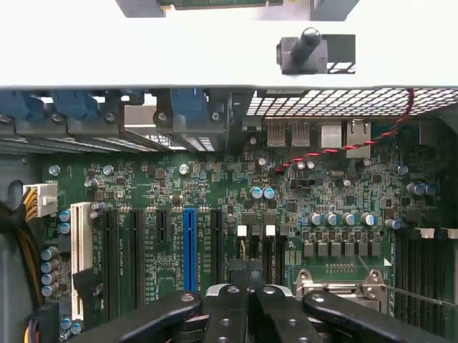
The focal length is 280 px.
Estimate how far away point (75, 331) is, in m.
0.211
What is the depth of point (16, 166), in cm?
20.1
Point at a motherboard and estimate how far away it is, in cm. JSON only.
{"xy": [162, 221], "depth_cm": 21.0}
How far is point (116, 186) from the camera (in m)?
0.218
